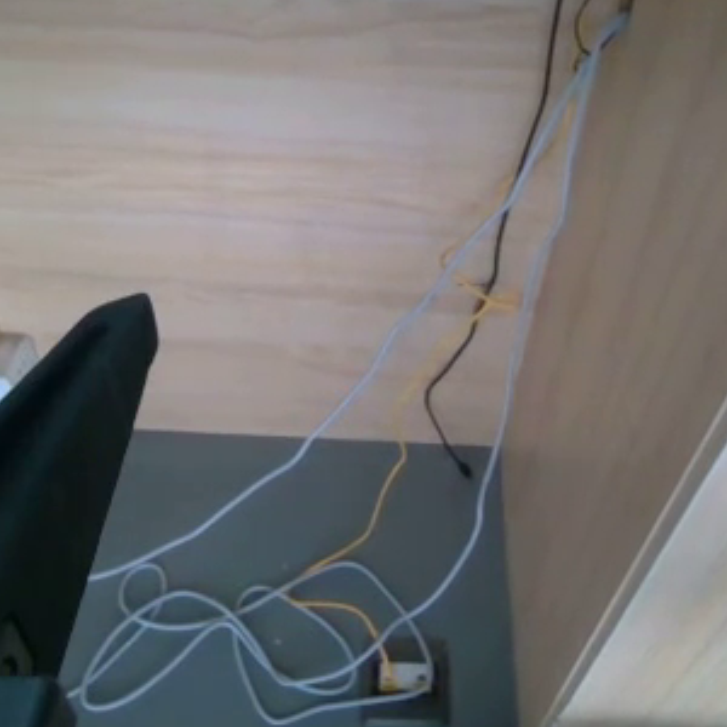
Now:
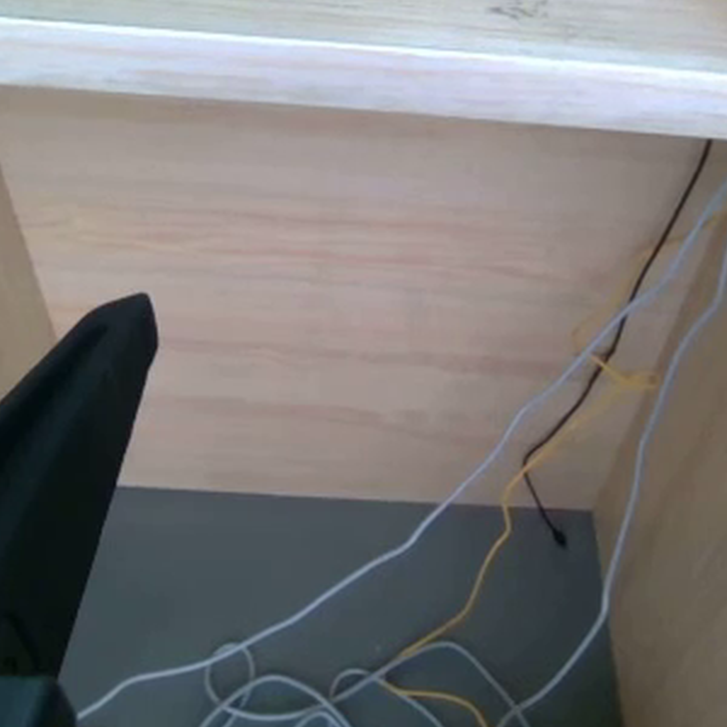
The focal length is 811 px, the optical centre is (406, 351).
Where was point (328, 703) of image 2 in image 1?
[232, 615]
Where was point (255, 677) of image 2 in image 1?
[166, 592]
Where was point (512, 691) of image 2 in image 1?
[403, 601]
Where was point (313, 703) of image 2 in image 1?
[218, 615]
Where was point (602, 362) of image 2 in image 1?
[483, 294]
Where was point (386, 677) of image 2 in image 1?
[289, 592]
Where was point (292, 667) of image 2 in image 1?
[201, 584]
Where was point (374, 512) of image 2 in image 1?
[289, 446]
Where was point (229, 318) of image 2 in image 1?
[132, 252]
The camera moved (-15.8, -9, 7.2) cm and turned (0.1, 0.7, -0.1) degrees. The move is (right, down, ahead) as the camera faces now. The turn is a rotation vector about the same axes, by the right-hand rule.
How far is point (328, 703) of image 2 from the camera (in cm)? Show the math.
Match in image 1: (232, 615)
Lens distortion: small
Without the rotation = (232, 615) rotated by (-0.1, -0.7, 0.1) degrees = (221, 617)
Disparity in x = 221 - 328 = -107 px
Pixels from centre = 221 - 406 = -185 px
Depth = (focal length * move right - pixels from centre * move ahead) / disparity = (811 * (-15.8) - (-185) * 7.2) / (-107) = (-12813.8 - (-1332)) / (-107) = -11481.8 / (-107) = 107.3 cm
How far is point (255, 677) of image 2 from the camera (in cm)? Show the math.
Match in image 1: (166, 592)
Lens distortion: small
Without the rotation = (166, 592) rotated by (-0.1, -0.7, 0.1) degrees = (155, 594)
Disparity in x = 155 - 255 = -100 px
Pixels from centre = 155 - 406 = -251 px
Depth = (focal length * move right - pixels from centre * move ahead) / disparity = (811 * (-15.8) - (-251) * 7.2) / (-100) = (-12813.8 - (-1807.2)) / (-100) = -11006.6 / (-100) = 110.1 cm
